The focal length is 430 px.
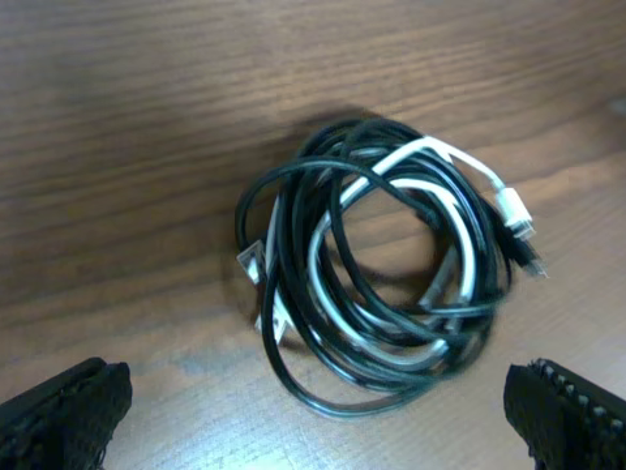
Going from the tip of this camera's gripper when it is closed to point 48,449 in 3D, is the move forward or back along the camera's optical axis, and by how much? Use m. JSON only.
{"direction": "back", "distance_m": 0.028}

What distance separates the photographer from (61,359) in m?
0.16

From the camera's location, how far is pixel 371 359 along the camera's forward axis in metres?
0.17

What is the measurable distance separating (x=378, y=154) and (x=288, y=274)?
0.225 feet

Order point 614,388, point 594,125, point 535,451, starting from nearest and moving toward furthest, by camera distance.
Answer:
point 535,451, point 614,388, point 594,125

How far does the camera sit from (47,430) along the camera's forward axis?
0.07m

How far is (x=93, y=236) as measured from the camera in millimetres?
172

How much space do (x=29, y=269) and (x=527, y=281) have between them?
0.24 m

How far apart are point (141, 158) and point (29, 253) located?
0.187 feet

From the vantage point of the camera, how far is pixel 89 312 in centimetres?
16.6

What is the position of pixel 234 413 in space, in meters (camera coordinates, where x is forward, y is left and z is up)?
(0.175, 0.032, -0.073)

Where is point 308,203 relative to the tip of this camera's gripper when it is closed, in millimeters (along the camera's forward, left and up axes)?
(77, 3, 47)

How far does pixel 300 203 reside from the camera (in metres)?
0.17

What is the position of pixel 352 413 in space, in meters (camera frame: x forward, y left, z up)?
(0.185, -0.018, -0.078)

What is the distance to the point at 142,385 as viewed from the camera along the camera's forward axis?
167mm

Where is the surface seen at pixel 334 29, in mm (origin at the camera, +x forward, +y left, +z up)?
(228, -12, 111)

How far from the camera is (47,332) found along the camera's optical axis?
0.16m

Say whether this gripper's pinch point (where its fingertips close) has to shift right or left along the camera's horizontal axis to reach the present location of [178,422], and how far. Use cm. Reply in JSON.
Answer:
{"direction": "left", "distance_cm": 5.4}

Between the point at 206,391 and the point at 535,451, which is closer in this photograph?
the point at 535,451

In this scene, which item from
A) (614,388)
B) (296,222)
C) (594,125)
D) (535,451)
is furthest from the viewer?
(594,125)

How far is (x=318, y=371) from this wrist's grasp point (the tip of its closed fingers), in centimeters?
9.7

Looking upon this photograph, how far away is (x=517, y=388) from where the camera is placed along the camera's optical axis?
3.52 inches

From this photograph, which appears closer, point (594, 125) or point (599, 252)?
point (599, 252)

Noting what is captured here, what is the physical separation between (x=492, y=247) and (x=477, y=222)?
0.043 ft

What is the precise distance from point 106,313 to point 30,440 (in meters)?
0.11

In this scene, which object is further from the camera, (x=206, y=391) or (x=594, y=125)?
(x=594, y=125)

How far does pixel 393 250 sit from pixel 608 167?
17.5 cm
